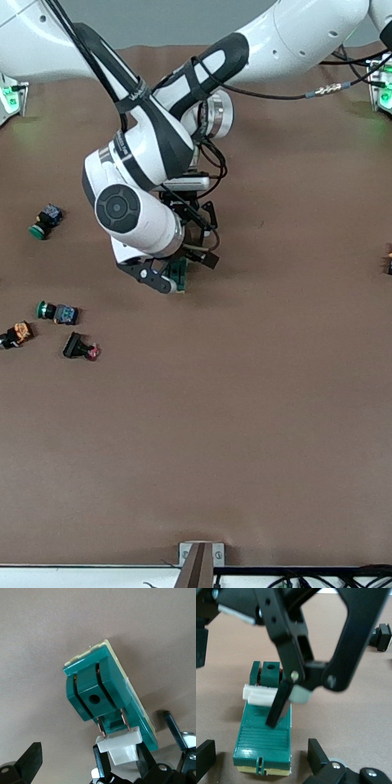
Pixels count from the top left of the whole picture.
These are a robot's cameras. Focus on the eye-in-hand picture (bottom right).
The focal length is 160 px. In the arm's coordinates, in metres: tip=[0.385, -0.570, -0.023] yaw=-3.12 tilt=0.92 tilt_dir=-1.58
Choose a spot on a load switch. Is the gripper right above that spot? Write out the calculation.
Load switch: pixel (263, 739)
Going straight down, the gripper lands at: (260, 747)
Error right in the image ≈ 0.004 m
Error up in the image ≈ -0.015 m (measured in the arm's xy plane; from this camera angle, the point appears above the landing spot)
Image right, in the arm's axes = (cos(yaw), sin(yaw)) = (cos(-3.12), sin(-3.12)) = (-1.000, -0.022)
Image up, in the arm's axes = (-sin(yaw), cos(yaw)) = (0.022, -1.000)
Move = error right × image right + error up × image up = 0.004 × (-1.000, -0.022) + (-0.015) × (0.022, -1.000) = (-0.004, 0.015) m
Target = tip + move = (0.385, -0.570) + (-0.004, 0.015) = (0.381, -0.555) m
Distance to move = √((-0.004)² + 0.015²) = 0.016 m
Lined up (within 0.02 m)? 0.016 < 0.02, so yes
